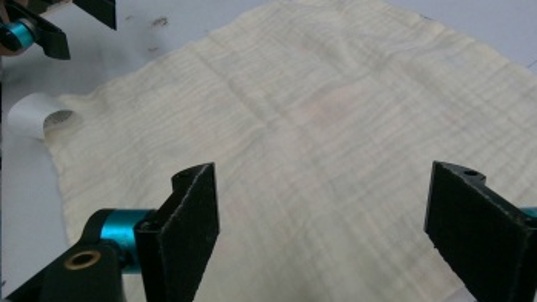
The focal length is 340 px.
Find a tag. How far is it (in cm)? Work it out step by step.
Pixel: (34, 116)
Opposite edges: (20, 134), (56, 98)
Size in pixels = √((56 - 20)² + (134 - 98)²) = 51 px
Physical size ≈ 3.5 cm
Distance from the camera = focal length × physical size / size in pixels = 340 × 3.5 / 51 = 23.3 cm
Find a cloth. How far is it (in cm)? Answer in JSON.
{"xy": [323, 133], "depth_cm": 20.6}
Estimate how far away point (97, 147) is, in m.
0.24
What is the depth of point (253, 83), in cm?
25.2
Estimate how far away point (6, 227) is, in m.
0.21
